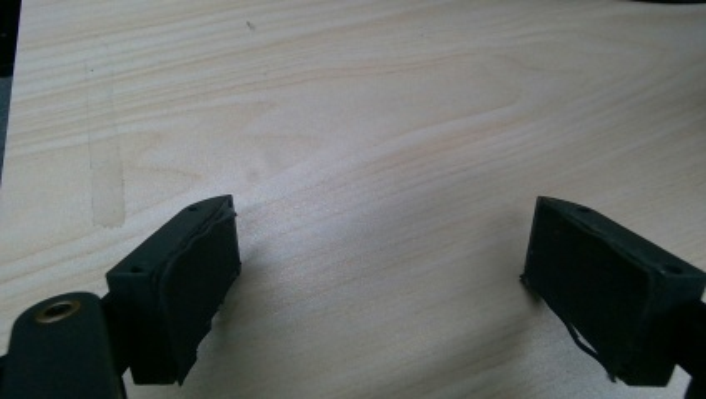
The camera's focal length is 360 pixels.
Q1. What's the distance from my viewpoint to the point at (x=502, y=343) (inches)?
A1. It's roughly 4.0in from the lens.

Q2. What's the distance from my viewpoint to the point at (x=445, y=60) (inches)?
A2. It's roughly 5.9in from the lens.

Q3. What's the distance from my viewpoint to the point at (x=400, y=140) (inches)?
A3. It's roughly 5.2in from the lens.

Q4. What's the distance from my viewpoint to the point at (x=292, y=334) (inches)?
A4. It's roughly 4.1in from the lens.

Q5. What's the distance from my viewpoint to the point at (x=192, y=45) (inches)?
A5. It's roughly 6.0in from the lens.

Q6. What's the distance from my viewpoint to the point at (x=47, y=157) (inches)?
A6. It's roughly 5.0in from the lens.

